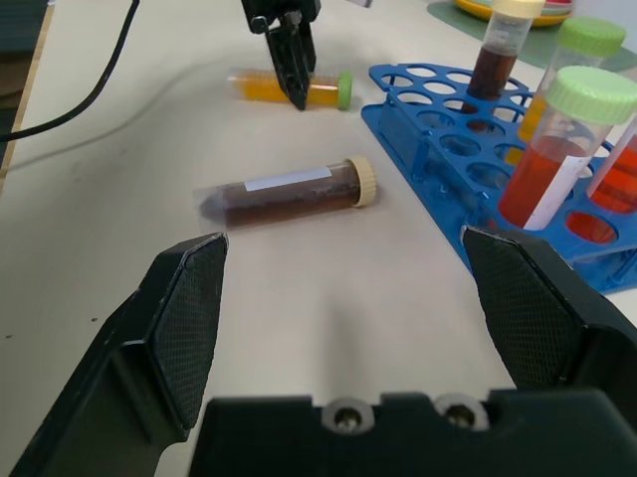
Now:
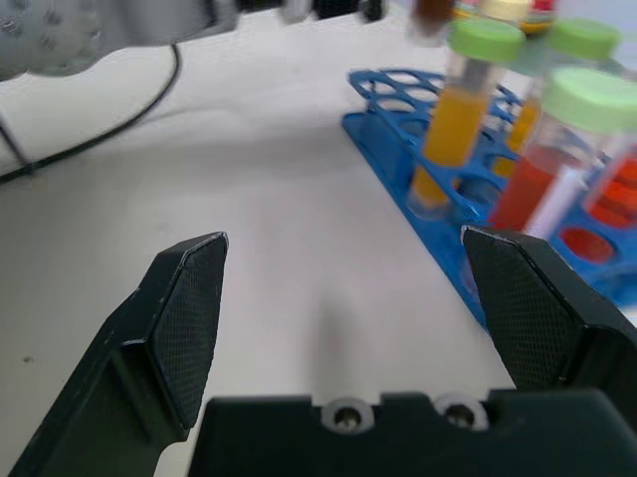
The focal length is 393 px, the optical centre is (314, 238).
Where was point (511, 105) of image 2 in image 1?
[523, 98]
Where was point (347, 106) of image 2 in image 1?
[367, 98]
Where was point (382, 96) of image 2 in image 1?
[401, 89]
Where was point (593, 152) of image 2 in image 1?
[598, 142]
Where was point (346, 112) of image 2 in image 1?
[365, 104]
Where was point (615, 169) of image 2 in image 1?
[616, 157]
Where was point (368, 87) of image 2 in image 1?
[387, 81]
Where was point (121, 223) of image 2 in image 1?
[162, 206]
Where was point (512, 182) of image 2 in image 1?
[521, 169]
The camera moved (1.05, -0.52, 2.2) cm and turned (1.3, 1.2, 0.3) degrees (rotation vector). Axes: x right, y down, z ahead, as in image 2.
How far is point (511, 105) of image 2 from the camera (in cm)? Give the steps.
Same point in image 1: (523, 98)
Lens distortion: small
Without the rotation = (523, 98) rotated by (-1.3, -1.2, -0.3) degrees = (510, 108)
Disparity in y = 108 − 105 = 3 px, too small to triangulate
Depth by eye ≈ 31.2 cm
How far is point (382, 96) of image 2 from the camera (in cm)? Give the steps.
Same point in image 1: (401, 89)
Lens distortion: small
Without the rotation = (401, 89) rotated by (-1.3, -1.2, -0.3) degrees = (391, 99)
Disparity in x = 391 − 382 = 9 px, too small to triangulate
Depth by eye ≈ 30.3 cm
